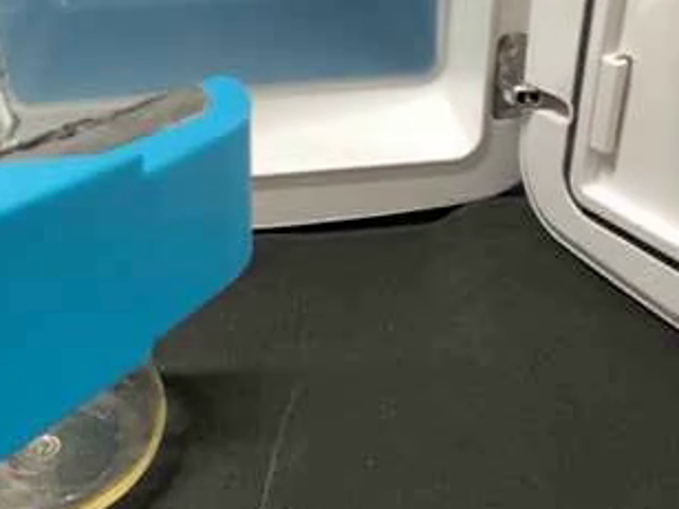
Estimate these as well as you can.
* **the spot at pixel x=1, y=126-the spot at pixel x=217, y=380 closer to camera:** the spot at pixel x=1, y=126
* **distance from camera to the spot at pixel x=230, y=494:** 29cm
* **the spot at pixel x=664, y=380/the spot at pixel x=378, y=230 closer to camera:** the spot at pixel x=664, y=380
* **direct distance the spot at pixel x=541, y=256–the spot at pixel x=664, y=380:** 8cm
